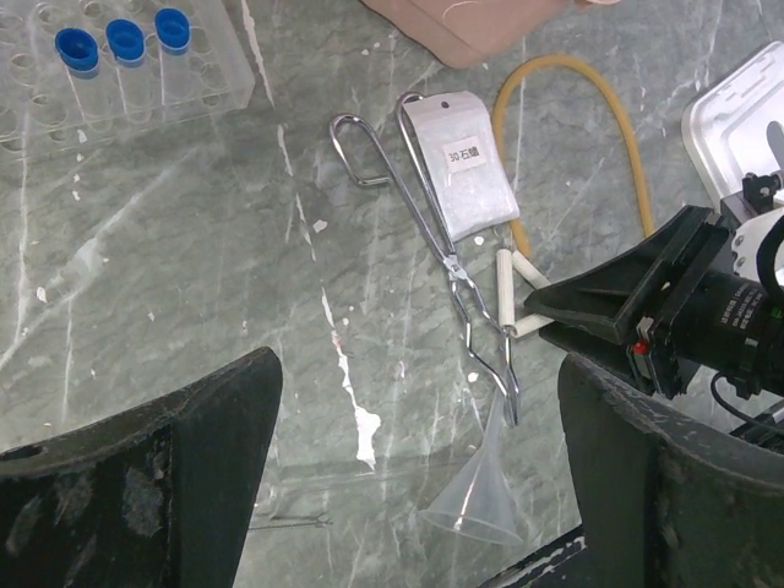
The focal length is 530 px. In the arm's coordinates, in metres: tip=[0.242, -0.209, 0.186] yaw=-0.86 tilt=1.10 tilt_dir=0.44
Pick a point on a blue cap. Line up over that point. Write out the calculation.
Blue cap: pixel (75, 43)
Where the gripper would land: (284, 364)
Gap right in the image ≈ -0.102 m
Gap up in the image ≈ 0.117 m
Image right, in the arm's axes = (cos(yaw), sin(yaw)) = (cos(-0.86), sin(-0.86)) = (0.652, -0.758)
Image up, in the arm's axes = (-sin(yaw), cos(yaw)) = (0.758, 0.652)
Move = gap right · image right + gap up · image up = -0.102 · (0.652, -0.758) + 0.117 · (0.758, 0.652) = (0.022, 0.154) m
Target = tip + move = (0.242, -0.209) + (0.022, 0.154) = (0.264, -0.055) m
Length of the move = √(0.022² + 0.154²) = 0.156 m
Lined up before the move (within 0.02 m)? 0.156 ≥ 0.02, so no
